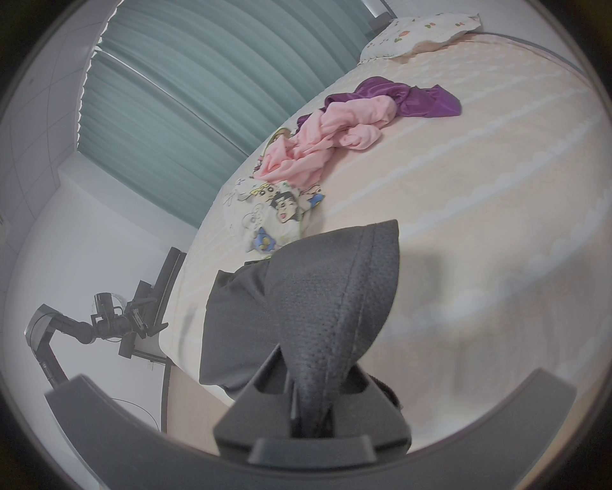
Does the camera see the spot at pixel [409, 280] at a greater distance than the spot at pixel [303, 102]? (yes/no)
No

Given 0.3m, is the spot at pixel [397, 192] nearer the camera than that? (yes/no)
Yes

At what distance from the camera does the spot at pixel [381, 117] appear?
0.203m

Okay, the spot at pixel [254, 146] versus the spot at pixel [449, 258]: which one's closer to the camera?
The spot at pixel [449, 258]

Distance of the spot at pixel [397, 367] from camera < 0.05m? (yes/no)
No

